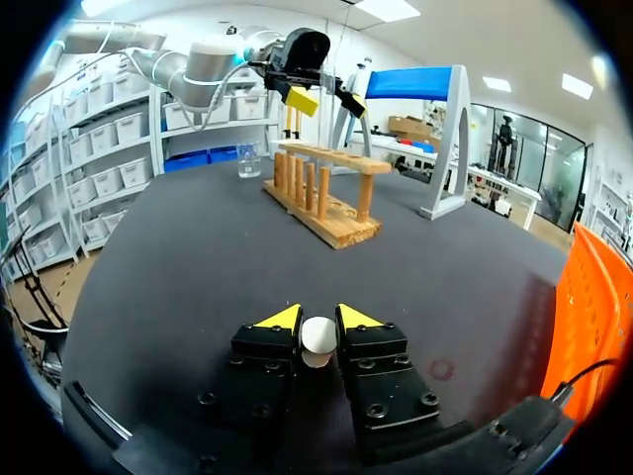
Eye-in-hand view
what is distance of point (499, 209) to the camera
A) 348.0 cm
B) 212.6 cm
B
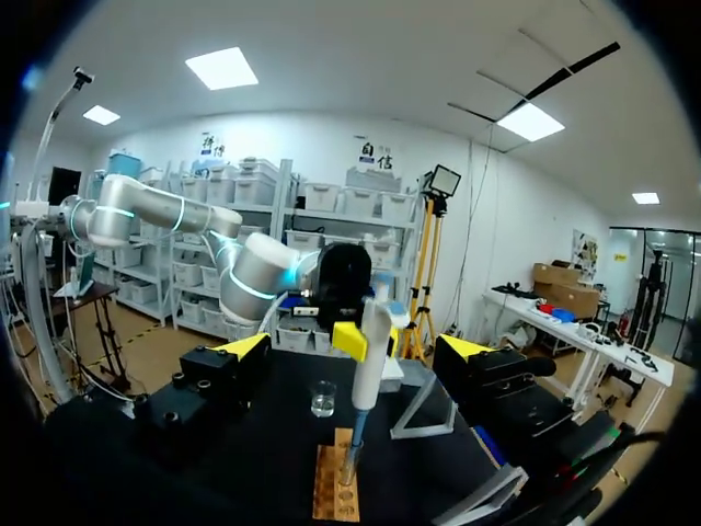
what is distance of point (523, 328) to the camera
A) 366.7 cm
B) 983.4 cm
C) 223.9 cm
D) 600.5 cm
C
